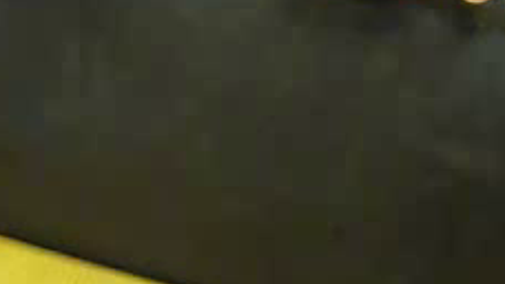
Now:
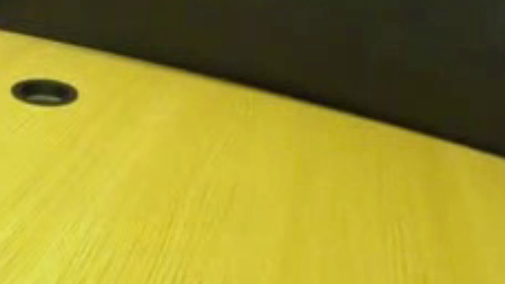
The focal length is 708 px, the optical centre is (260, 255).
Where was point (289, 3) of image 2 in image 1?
[116, 170]
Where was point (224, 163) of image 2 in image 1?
out of view
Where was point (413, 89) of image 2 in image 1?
[249, 260]
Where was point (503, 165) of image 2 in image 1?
out of view
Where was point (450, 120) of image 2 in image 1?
out of view
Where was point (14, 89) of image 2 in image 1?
out of view
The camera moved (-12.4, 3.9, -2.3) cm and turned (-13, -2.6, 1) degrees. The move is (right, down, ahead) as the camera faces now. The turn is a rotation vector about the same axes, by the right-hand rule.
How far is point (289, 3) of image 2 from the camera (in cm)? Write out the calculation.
Same point in image 1: (116, 170)
Lens distortion: too large to triangulate
Depth by eye ≈ 58.7 cm
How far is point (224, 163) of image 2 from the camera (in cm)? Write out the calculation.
Same point in image 1: out of view, so can't triangulate
Depth by eye ≈ 50.6 cm
